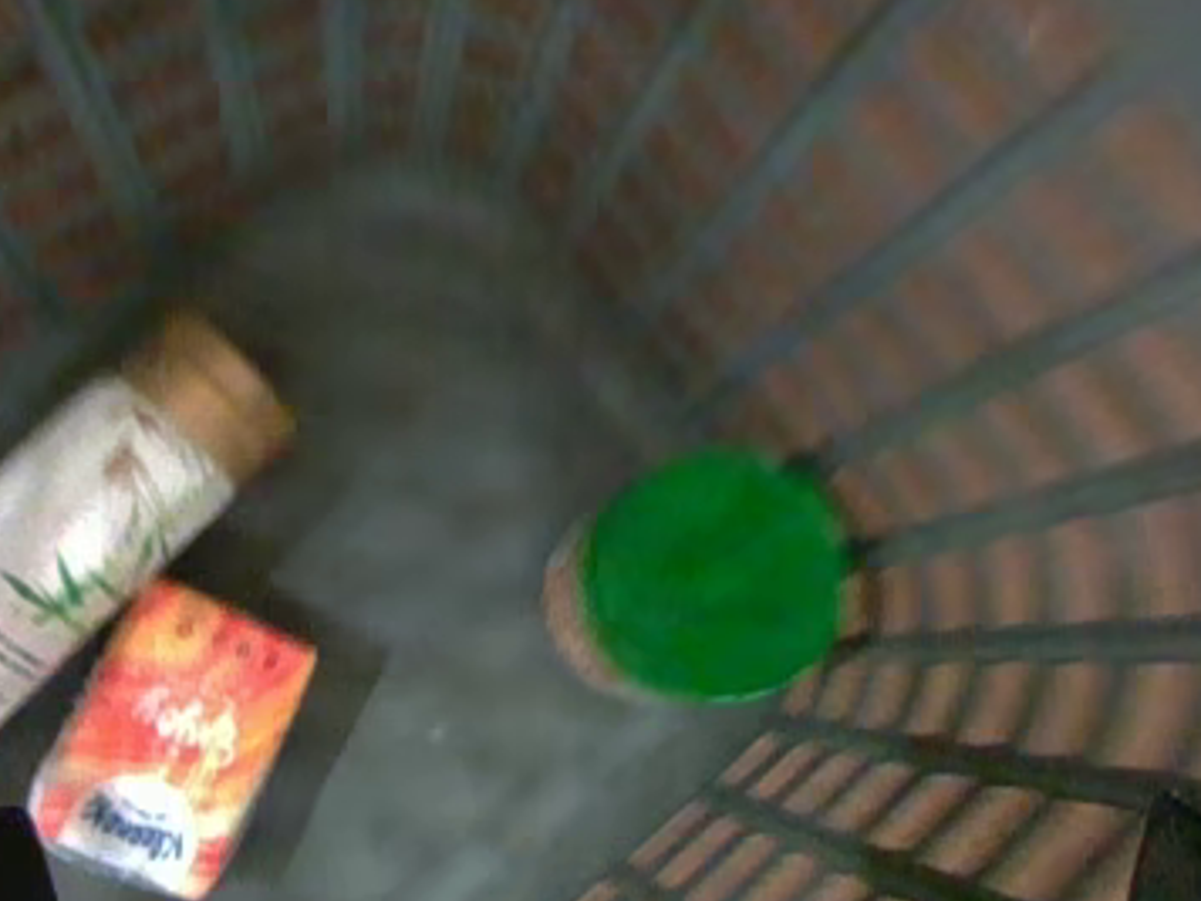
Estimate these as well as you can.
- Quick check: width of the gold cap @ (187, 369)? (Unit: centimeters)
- 2.6 centimeters
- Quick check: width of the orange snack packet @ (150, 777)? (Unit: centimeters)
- 5.3 centimeters
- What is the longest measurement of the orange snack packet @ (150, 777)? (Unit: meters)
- 0.077 meters
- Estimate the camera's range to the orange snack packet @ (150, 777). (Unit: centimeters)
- 29.9 centimeters
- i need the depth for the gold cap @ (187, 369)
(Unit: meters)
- 0.308 meters
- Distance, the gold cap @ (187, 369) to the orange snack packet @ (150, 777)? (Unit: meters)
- 0.113 meters
